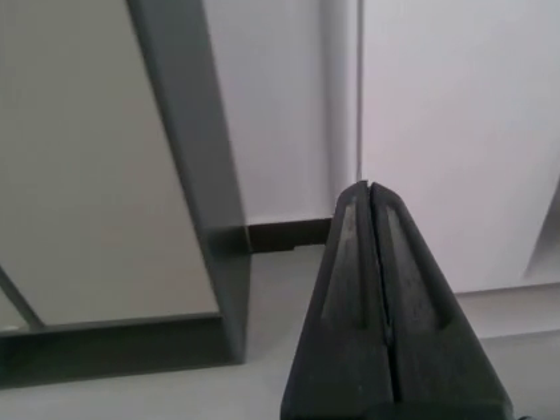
From where this photo was taken, how far away is the spot at pixel <479, 206> in cm? Answer in a sentence.
Measured from the camera, the spot at pixel <479, 206> is 50.9 centimeters away.
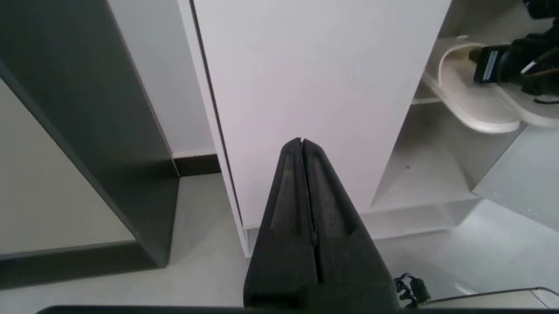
From where this photo was taken, how far away is the spot at pixel <45, 29> in cm? Answer in a sentence.
Measured from the camera, the spot at pixel <45, 29> is 31.8 centimeters away.
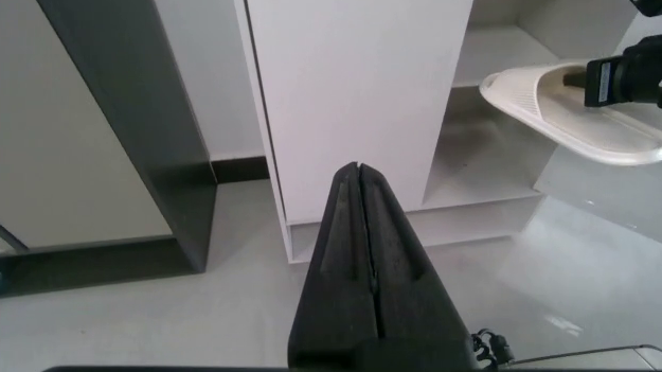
From where this photo was taken, how far away is the spot at pixel <28, 156> in cm? Answer in a sentence.
Measured from the camera, the spot at pixel <28, 156> is 43.2 centimeters away.
